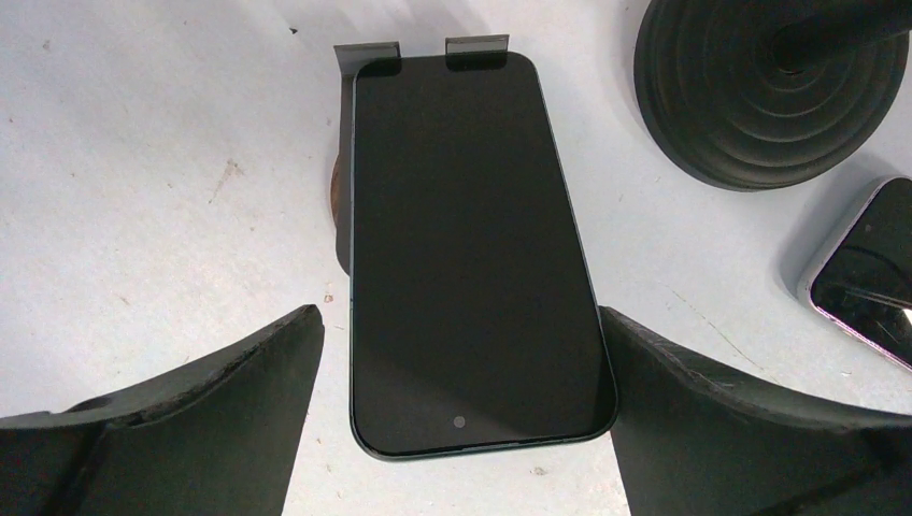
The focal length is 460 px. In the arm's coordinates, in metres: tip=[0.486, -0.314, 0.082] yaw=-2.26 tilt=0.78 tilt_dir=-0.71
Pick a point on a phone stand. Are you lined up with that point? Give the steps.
Phone stand: pixel (768, 77)
Going straight down, the gripper lands at: (451, 313)
Offset right in the image ≈ 0.133 m
Offset up in the image ≈ 0.089 m
Image right, in the arm's axes = (cos(yaw), sin(yaw)) = (cos(-2.26), sin(-2.26)) = (-0.636, -0.772)
Image up, in the arm's axes = (-sin(yaw), cos(yaw)) = (0.772, -0.636)
Move = offset right × image right + offset up × image up = 0.133 × (-0.636, -0.772) + 0.089 × (0.772, -0.636) = (-0.016, -0.159) m
Target = tip + move = (0.486, -0.314) + (-0.016, -0.159) = (0.470, -0.473) m
Distance to move = √((-0.016)² + (-0.159)²) = 0.160 m
Lined up (within 0.02 m)? 0.160 ≥ 0.02, so no
